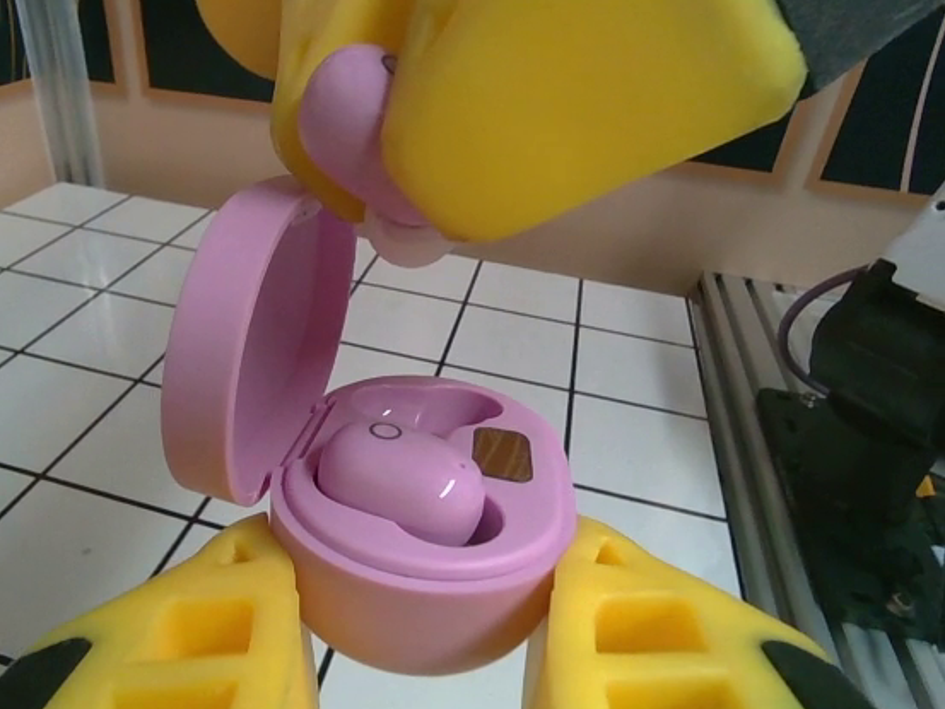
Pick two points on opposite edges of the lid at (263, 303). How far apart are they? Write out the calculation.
Physical size ≈ 3.8 cm
Edge pixels: (208, 494), (298, 188)
Apparent size = √((298 − 208)² + (494 − 188)²) = 319 px
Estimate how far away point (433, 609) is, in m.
0.072
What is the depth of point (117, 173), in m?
0.821
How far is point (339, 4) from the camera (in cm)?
7.9
